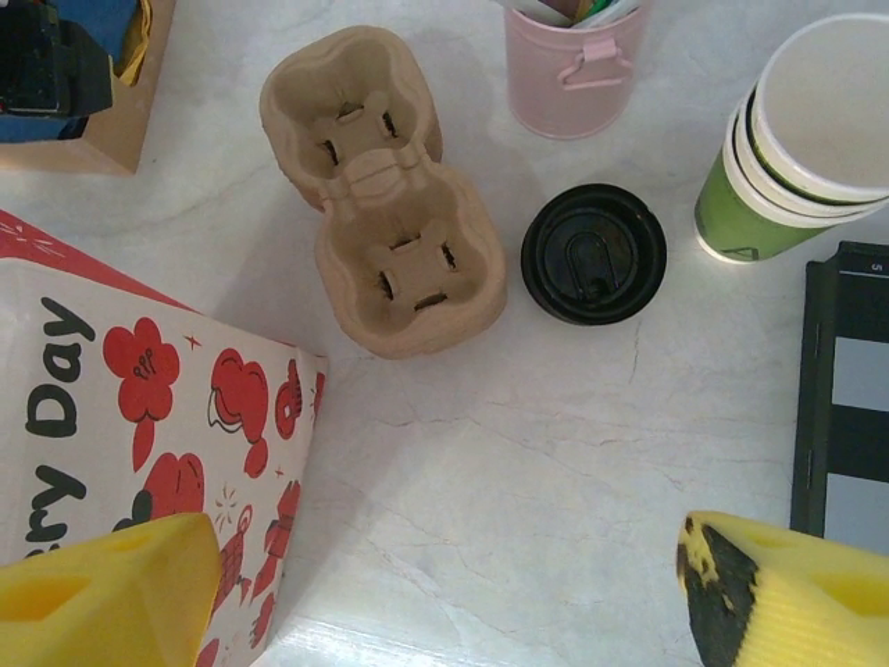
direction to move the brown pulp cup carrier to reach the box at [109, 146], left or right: left
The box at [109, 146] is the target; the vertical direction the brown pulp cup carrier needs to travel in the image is up.
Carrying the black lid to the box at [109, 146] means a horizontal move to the left in the frame.
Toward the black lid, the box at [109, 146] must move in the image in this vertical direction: down.
